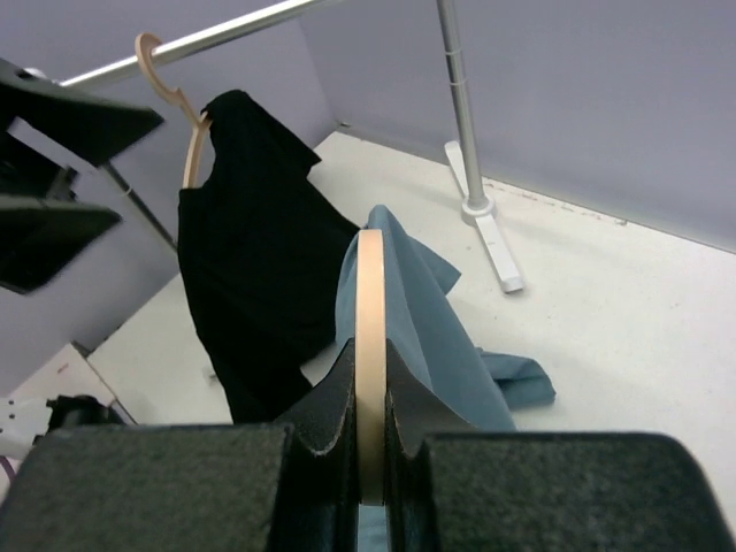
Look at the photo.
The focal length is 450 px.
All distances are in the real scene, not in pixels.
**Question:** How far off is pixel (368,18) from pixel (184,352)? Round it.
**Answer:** 26 inches.

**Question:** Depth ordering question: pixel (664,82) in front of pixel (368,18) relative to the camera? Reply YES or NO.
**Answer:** YES.

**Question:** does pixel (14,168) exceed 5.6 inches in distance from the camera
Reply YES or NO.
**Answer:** YES.

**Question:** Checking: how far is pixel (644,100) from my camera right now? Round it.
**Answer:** 24 inches.

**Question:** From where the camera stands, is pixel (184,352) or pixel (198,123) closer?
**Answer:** Pixel (198,123).

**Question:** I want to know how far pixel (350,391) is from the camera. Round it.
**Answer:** 4 inches.

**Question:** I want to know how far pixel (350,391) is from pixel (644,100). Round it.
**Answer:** 26 inches.

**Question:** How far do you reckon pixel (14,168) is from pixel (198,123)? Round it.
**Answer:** 13 inches.

